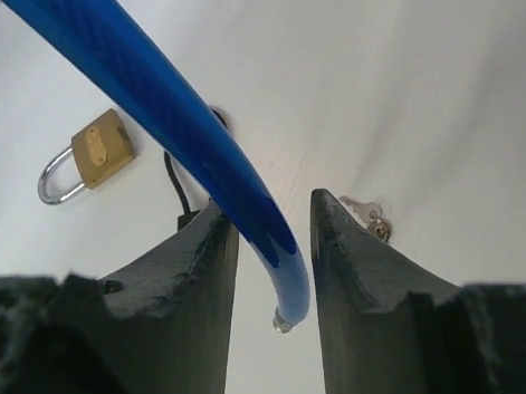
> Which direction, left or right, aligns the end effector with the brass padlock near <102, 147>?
left
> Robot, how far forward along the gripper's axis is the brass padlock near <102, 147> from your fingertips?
around 0.193 m
